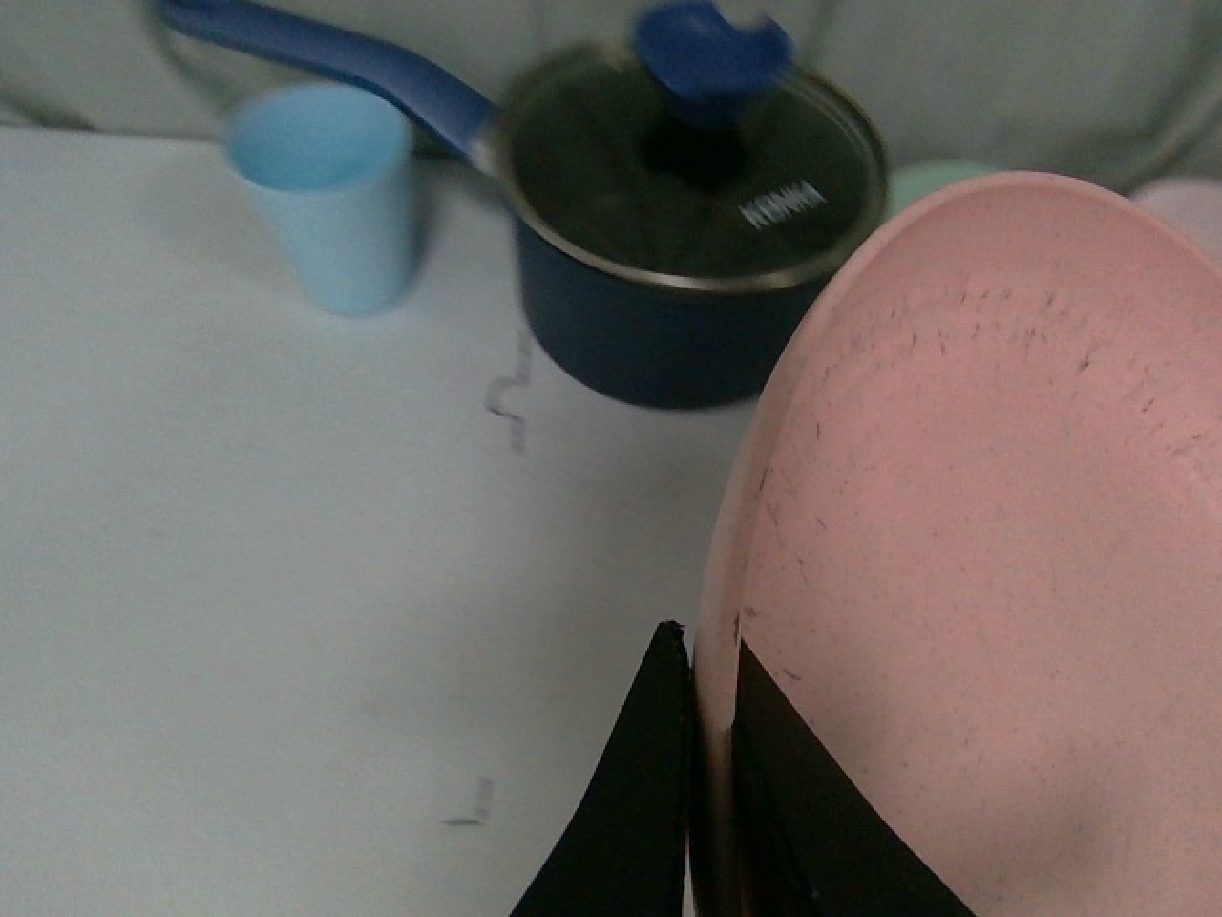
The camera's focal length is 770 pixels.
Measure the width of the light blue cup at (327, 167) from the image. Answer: ~69 mm
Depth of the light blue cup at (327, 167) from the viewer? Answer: ~359 mm
